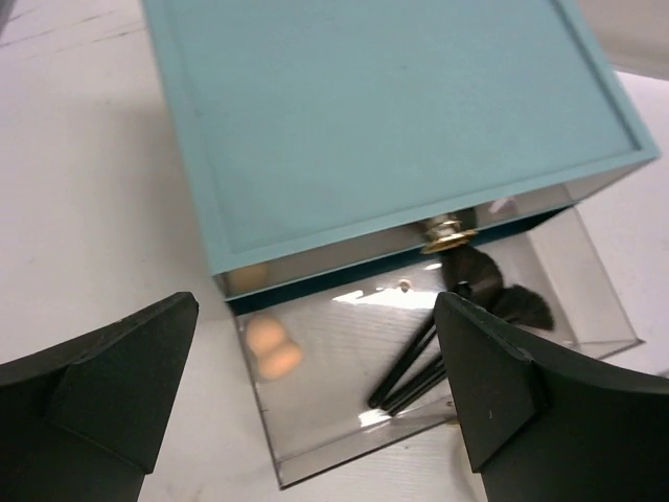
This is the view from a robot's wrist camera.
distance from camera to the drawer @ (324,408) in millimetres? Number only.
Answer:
364
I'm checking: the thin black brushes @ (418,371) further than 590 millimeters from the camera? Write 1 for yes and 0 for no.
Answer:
0
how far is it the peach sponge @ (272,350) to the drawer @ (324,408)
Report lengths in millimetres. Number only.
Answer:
74
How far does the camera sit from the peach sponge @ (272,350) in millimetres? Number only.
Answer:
344
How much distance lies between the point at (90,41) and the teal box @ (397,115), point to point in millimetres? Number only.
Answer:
376
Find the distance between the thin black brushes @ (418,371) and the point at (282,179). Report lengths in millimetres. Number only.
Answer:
235
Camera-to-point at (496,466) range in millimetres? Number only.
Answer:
98
